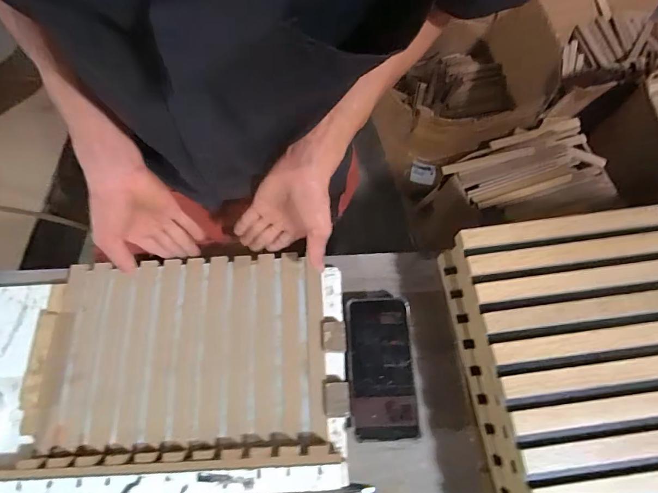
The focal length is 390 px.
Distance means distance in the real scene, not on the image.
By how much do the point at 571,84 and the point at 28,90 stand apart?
211.3 centimetres

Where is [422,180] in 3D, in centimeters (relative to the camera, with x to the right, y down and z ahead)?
(29.0, -20.5, 119.6)

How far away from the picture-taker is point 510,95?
4.068 feet

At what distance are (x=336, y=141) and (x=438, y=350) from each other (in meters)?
0.308

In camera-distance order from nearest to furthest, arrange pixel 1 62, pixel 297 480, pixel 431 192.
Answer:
1. pixel 297 480
2. pixel 431 192
3. pixel 1 62

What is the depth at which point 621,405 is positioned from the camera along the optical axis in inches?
14.39

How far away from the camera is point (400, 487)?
440mm

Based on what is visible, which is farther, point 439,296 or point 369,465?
point 439,296

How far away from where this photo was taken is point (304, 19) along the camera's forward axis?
201 millimetres

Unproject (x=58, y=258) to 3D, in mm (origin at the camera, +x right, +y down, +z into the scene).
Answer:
(-953, 41, 1358)

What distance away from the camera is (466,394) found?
477 millimetres

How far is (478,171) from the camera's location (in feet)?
3.263

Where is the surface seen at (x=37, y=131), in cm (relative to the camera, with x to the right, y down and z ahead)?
(-139.6, -55.1, 184.5)

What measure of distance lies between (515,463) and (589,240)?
0.248 m

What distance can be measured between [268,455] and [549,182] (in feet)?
2.818

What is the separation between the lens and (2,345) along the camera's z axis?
0.493 meters

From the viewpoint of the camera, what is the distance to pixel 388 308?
485 millimetres

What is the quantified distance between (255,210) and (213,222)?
5.82 inches

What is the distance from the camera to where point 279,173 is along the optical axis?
1.358ft

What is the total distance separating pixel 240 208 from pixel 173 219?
108mm

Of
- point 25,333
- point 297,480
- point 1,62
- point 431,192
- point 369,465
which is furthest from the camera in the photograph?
point 1,62

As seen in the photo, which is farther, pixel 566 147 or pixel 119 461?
pixel 566 147
